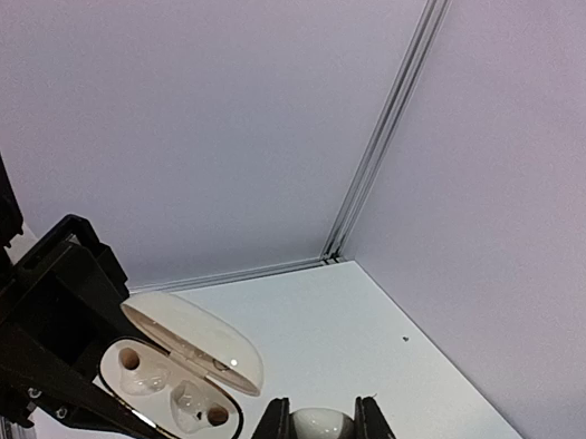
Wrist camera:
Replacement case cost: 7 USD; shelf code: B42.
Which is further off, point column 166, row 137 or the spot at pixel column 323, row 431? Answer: Point column 166, row 137
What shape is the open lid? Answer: Rounded and domed
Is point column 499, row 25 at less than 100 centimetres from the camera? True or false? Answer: True
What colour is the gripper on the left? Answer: The gripper on the left is black.
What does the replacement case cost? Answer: The replacement case costs 7 USD.
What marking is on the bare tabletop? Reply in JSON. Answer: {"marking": "small dark spot"}
